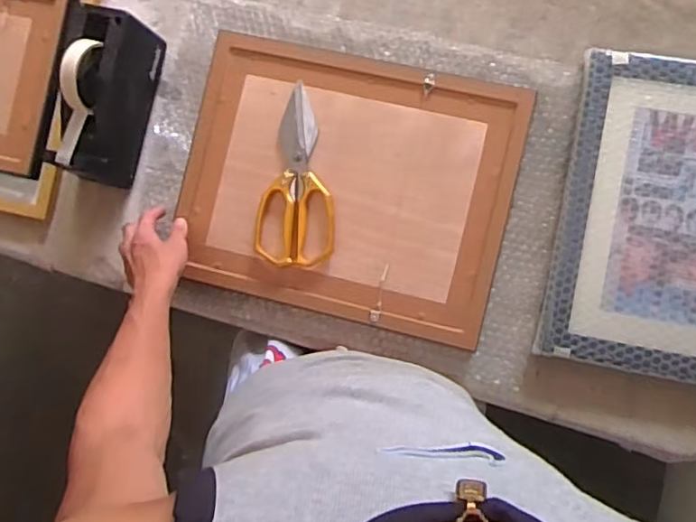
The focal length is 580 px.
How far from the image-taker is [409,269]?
70.8 cm

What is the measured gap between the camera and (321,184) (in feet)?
2.384

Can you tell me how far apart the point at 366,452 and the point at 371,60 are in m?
0.556

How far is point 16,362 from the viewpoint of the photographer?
1.947 meters

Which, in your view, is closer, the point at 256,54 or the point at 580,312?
the point at 580,312

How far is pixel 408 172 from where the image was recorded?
2.325ft

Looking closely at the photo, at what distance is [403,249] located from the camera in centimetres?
71.0

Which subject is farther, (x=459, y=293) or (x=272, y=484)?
(x=459, y=293)

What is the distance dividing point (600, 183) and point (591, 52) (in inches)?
6.21

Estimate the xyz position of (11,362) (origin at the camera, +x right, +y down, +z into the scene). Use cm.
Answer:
(-106.7, 32.3, 193.3)

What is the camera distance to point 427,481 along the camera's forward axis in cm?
29.4

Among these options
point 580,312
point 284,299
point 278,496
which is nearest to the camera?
point 278,496

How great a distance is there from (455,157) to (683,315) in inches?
12.63

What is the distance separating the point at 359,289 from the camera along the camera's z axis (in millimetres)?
716

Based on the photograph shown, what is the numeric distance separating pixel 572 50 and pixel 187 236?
534 mm

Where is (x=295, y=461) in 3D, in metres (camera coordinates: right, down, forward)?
(-0.026, 0.101, 0.296)

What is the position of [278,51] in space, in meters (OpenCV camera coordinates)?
(-0.089, -0.271, 0.763)

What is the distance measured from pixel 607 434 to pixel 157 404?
50.8 centimetres

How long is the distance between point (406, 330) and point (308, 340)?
0.131 m

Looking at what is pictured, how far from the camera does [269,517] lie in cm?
25.3

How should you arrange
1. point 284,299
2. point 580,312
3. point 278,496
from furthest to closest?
point 284,299 > point 580,312 > point 278,496

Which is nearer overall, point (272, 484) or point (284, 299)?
point (272, 484)

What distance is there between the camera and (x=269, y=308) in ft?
2.487
